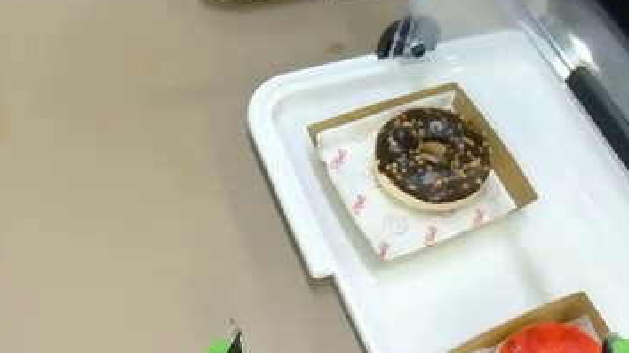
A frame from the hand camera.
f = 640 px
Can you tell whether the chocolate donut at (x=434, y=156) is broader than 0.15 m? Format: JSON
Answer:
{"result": false}
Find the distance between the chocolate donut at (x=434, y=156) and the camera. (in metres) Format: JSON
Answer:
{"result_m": 0.510}
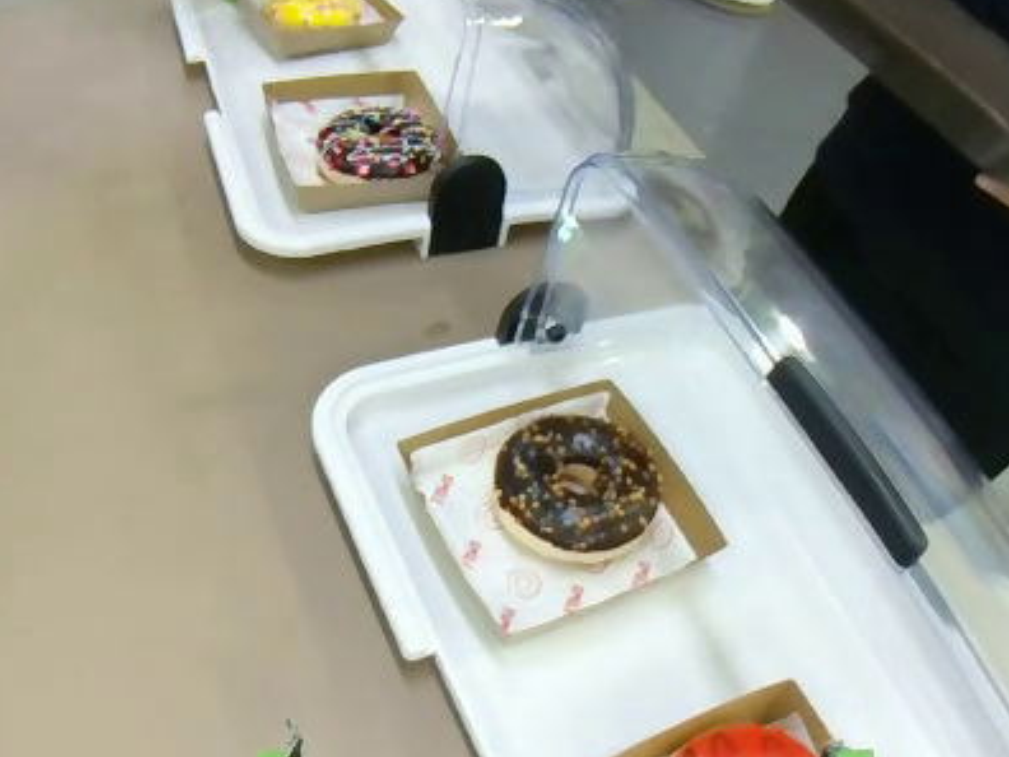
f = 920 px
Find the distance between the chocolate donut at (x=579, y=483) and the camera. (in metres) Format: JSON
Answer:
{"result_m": 0.506}
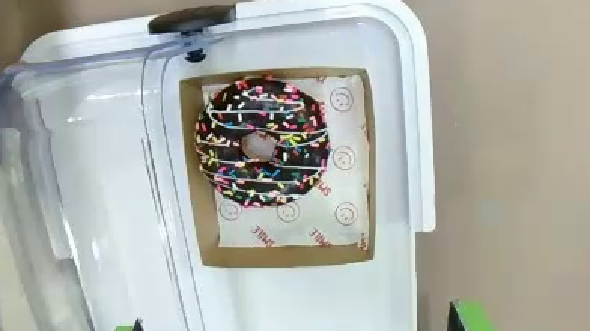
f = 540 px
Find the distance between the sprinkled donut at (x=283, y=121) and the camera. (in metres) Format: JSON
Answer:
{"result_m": 0.360}
